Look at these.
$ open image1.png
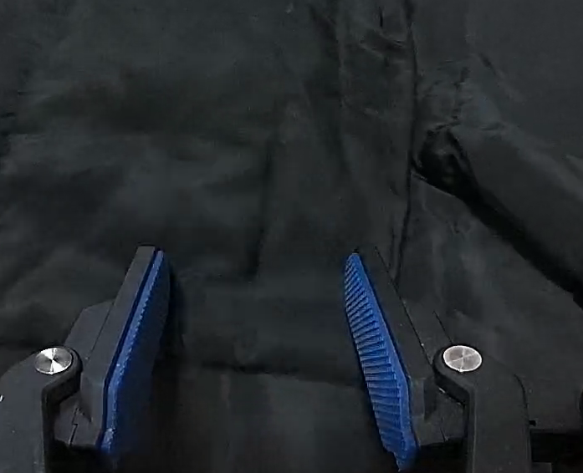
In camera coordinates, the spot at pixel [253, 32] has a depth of 0.133 meters.
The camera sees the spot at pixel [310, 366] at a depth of 0.113 meters.
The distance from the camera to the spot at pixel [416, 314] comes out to 0.095 meters.
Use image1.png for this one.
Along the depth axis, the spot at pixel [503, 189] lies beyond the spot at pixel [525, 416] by 0.056 meters.
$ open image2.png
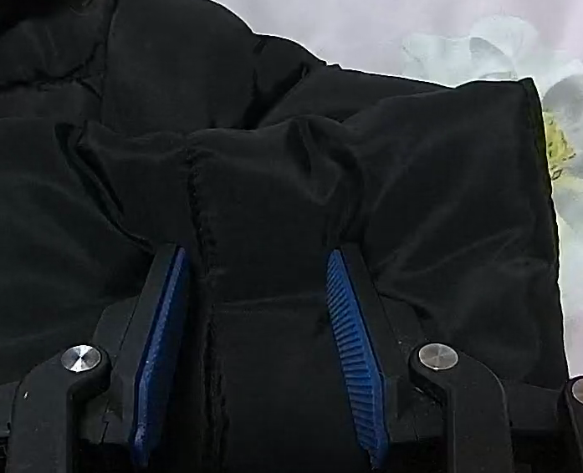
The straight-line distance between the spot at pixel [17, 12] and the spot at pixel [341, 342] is 0.139 meters.
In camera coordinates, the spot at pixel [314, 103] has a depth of 0.138 meters.
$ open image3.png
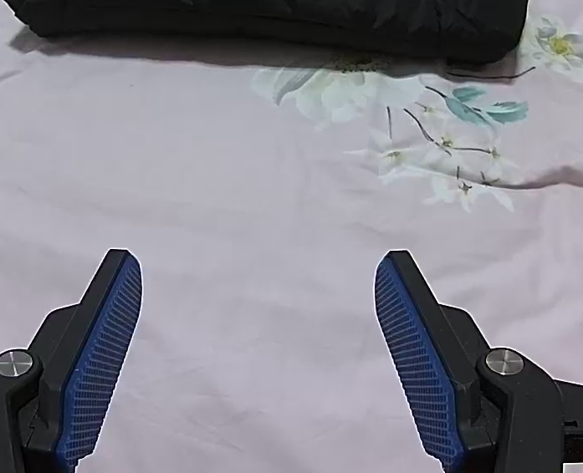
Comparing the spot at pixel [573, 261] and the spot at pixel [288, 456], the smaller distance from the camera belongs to the spot at pixel [288, 456].
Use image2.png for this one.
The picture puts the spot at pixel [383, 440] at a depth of 0.072 meters.
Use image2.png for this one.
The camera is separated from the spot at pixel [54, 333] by 0.110 meters.
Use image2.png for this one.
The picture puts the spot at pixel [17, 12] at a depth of 0.137 meters.
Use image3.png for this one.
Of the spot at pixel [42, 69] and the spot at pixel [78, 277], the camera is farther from the spot at pixel [42, 69].
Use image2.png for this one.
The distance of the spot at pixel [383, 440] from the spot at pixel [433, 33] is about 0.139 meters.
